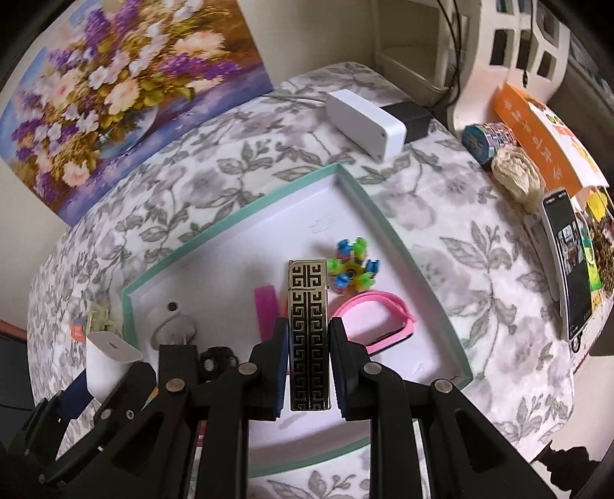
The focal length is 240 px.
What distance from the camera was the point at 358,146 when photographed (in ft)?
0.836

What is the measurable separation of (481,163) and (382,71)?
0.338 meters

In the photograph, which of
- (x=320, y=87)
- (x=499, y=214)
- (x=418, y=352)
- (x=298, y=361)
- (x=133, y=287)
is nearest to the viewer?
(x=298, y=361)

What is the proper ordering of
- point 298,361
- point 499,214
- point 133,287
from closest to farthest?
point 298,361 < point 499,214 < point 133,287

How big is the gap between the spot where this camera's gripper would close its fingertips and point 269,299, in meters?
0.079

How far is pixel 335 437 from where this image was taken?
15.9 centimetres

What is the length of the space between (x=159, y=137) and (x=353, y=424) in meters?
0.509

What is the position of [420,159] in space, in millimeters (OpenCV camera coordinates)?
(134, -122, 234)

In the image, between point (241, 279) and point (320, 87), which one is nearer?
point (241, 279)

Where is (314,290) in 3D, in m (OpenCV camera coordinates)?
(0.004, 0.014, 0.120)

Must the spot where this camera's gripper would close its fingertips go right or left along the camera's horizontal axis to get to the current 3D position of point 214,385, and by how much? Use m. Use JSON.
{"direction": "left", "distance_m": 0.032}

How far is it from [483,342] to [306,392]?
0.554 feet

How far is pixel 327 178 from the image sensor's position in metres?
0.227

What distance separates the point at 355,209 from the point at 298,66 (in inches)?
14.32

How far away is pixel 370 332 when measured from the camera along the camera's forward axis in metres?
0.184

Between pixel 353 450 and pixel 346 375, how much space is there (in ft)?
0.373

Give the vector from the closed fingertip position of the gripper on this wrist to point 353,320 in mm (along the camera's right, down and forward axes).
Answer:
(39, 11, 61)

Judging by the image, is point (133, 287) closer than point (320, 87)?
Yes

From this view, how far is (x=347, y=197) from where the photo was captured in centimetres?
23.0

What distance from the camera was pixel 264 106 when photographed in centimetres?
32.0

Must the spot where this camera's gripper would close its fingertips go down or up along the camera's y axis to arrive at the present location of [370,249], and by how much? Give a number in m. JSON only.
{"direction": "up", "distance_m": 0.049}

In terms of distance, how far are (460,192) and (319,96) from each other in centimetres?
25.4

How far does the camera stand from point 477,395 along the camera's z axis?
0.473ft

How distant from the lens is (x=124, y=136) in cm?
29.1

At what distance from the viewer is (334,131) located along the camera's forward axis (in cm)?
27.0

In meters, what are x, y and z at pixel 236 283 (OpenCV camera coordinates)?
(-0.067, 0.020, 0.222)

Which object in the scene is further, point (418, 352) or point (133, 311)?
point (133, 311)
